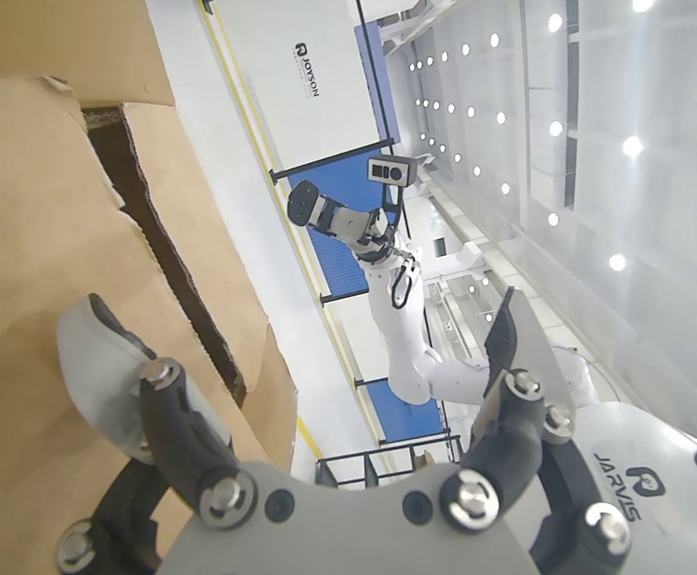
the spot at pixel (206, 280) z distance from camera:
24.6cm
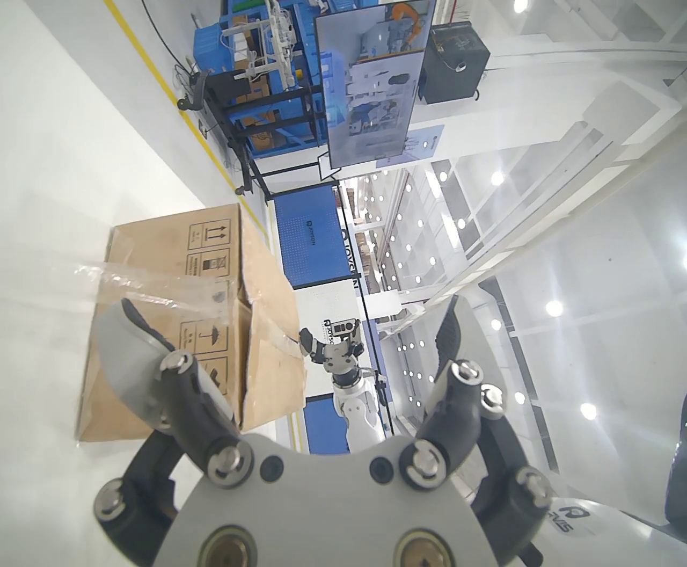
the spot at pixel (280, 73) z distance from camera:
221.5cm
